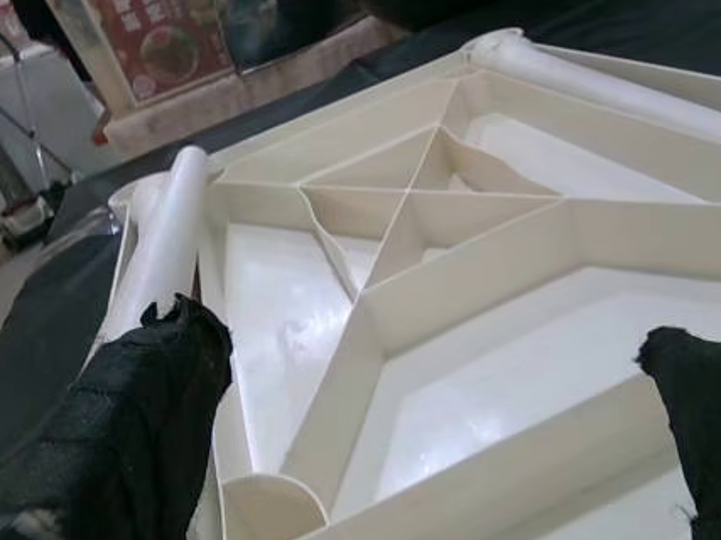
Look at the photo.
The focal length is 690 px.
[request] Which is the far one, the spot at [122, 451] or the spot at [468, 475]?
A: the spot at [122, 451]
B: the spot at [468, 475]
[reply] B
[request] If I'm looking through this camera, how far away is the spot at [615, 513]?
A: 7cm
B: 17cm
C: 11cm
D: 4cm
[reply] B
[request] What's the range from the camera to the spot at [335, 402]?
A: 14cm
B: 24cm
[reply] B
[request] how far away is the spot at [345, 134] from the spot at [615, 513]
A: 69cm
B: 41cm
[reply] B
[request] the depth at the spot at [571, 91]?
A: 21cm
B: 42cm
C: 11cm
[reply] B
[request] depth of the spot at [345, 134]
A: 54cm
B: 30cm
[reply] A
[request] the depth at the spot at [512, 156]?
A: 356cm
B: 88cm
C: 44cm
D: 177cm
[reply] C
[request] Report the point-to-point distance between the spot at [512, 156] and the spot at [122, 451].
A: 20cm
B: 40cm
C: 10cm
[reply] B
